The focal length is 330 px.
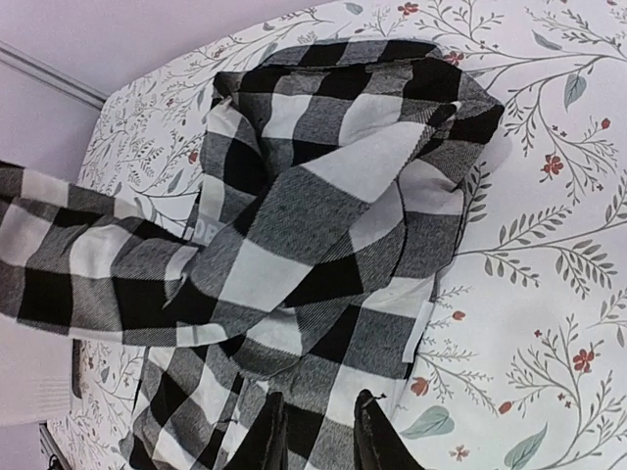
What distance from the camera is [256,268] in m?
0.150

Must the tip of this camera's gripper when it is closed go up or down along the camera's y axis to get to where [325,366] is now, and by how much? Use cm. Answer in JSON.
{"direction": "down", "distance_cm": 2.4}

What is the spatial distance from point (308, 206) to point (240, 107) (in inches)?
7.50

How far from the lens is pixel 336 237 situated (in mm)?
142

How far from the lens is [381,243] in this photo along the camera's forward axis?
17.1 cm

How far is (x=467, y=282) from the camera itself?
0.577 feet

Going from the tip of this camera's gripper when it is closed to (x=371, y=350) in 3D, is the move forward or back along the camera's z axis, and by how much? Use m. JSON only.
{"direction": "forward", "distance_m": 0.080}

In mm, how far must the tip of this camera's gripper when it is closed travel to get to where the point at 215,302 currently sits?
87

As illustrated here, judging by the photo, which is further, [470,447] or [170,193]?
[170,193]

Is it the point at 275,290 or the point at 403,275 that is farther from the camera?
the point at 403,275

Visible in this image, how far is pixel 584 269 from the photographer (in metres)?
0.142

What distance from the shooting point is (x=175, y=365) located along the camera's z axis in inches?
9.90

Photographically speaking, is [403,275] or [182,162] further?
[182,162]

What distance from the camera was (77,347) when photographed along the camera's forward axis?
1.307 feet

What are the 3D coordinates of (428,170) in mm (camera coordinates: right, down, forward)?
(66, -36, 185)

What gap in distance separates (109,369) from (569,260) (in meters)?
0.469

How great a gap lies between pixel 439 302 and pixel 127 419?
0.361 m

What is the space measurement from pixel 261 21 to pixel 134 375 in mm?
440

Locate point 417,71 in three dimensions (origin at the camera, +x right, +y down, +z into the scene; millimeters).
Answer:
(66, -105, 193)

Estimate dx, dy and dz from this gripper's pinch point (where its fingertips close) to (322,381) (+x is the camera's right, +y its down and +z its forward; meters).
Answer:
(0.003, 0.033, 0.087)

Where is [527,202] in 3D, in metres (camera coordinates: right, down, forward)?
(0.123, -0.018, 0.166)

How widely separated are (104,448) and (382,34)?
57.9 cm

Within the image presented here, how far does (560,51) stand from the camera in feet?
0.545

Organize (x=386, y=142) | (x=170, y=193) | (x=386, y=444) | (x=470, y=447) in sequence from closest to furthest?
(x=386, y=444) < (x=386, y=142) < (x=470, y=447) < (x=170, y=193)

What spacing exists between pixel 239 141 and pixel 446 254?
6.48 inches

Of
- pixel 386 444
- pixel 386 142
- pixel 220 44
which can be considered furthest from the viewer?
pixel 220 44

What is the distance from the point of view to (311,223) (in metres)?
0.138
